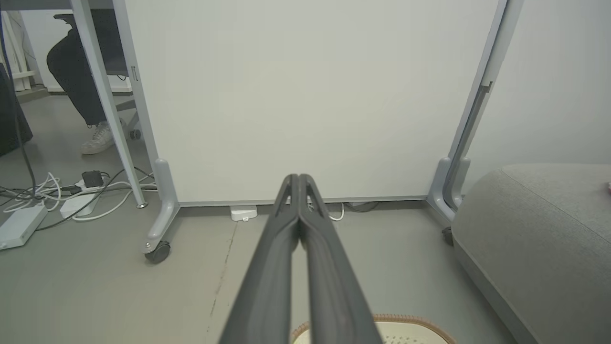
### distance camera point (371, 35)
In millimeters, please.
Approximately 621 mm.

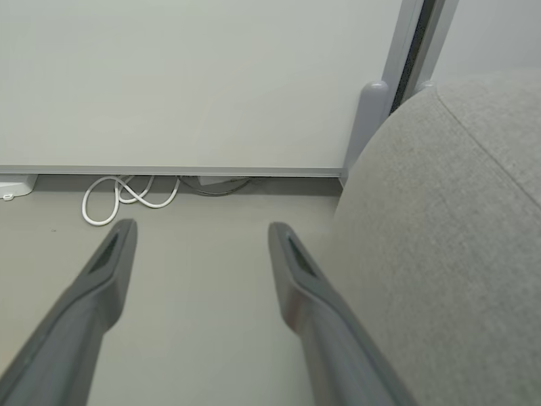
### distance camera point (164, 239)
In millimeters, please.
Approximately 587 mm.

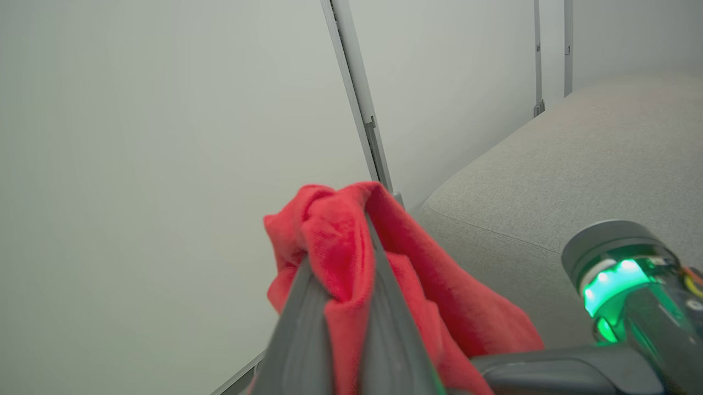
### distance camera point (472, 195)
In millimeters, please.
Approximately 538 mm.

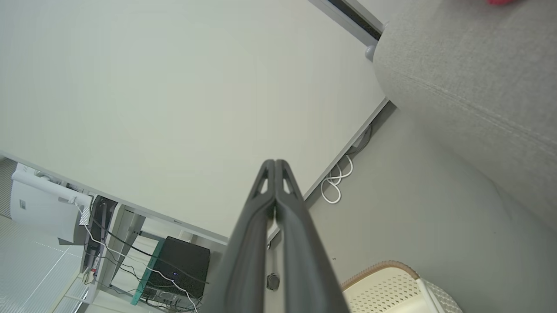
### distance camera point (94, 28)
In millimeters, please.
Approximately 578 mm.

